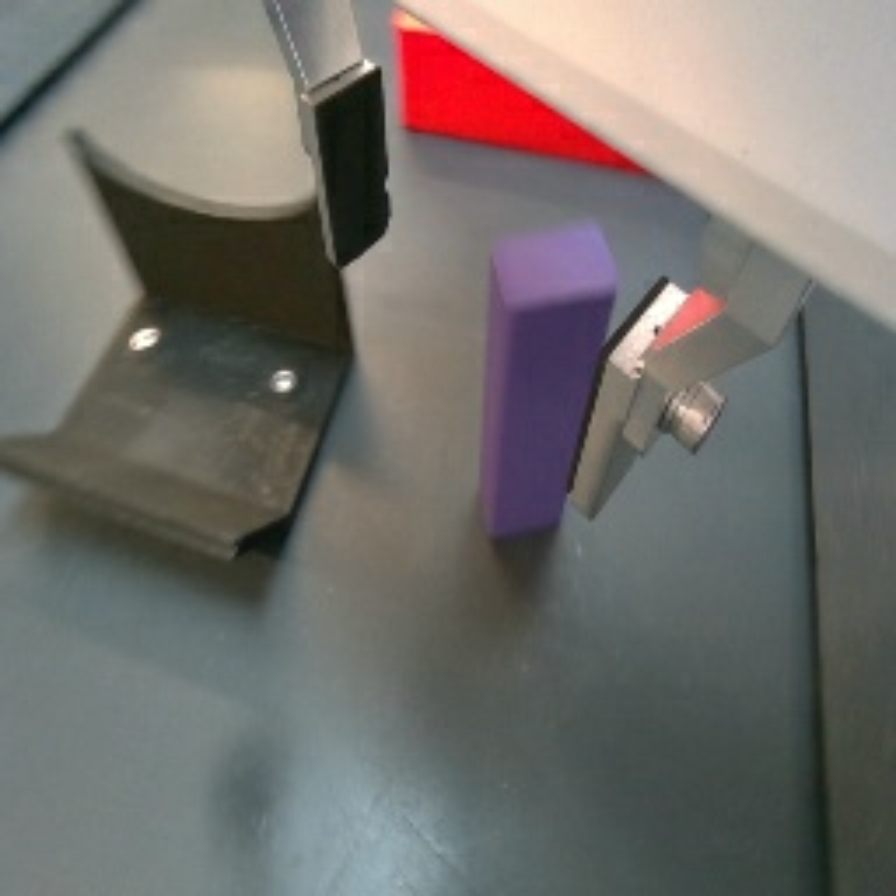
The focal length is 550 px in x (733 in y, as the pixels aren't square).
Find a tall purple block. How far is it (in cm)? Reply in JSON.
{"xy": [551, 292], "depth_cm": 14.6}
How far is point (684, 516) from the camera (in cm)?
22.9
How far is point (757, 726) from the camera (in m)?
0.193
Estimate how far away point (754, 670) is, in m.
0.201
